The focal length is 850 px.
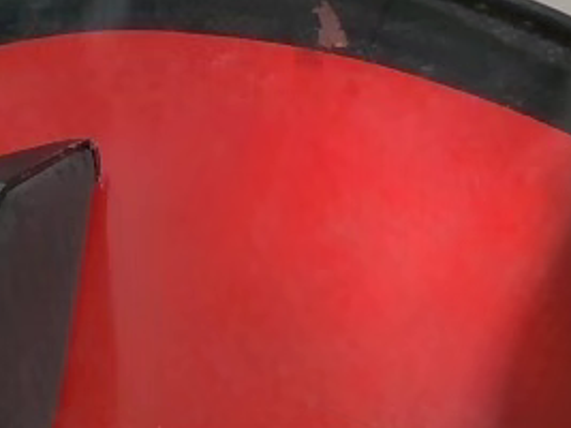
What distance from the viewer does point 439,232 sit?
0.106m

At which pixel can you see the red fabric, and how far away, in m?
(353, 230), 0.106 m

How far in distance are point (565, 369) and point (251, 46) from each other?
0.058 meters

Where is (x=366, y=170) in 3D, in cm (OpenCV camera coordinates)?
(1.0, -0.6, 11.0)

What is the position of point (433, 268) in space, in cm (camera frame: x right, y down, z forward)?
(1.8, 0.6, 10.4)

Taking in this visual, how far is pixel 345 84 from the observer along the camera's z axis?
4.52 inches

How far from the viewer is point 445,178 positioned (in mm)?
109

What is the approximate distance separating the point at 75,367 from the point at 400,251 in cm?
4.0

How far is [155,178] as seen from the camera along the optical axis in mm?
108

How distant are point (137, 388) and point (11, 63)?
4.8 centimetres

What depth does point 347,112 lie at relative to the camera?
113mm

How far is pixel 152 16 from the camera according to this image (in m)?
0.118

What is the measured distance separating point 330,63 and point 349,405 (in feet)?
0.151

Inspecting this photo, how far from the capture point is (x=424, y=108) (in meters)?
0.113

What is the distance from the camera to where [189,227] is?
106mm
